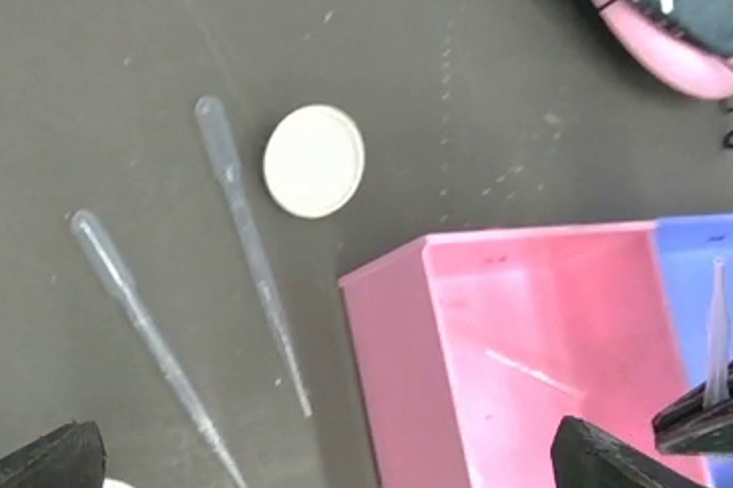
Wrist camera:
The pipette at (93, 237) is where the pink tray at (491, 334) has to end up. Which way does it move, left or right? left
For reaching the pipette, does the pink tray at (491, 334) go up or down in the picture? up
